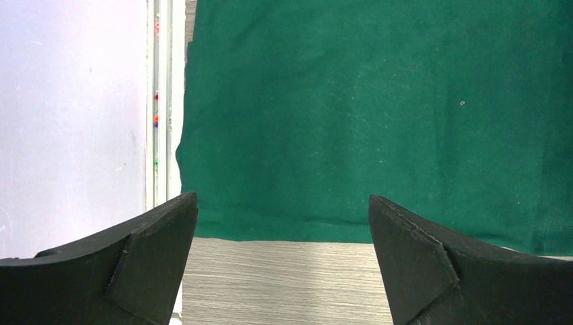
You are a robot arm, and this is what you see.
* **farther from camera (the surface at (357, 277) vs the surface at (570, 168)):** the surface at (357, 277)
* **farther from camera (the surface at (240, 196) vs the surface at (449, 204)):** the surface at (240, 196)
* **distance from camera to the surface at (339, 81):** 12.9 in
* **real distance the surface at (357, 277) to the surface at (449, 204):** 5.1 in
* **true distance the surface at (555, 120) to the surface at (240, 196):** 12.9 in
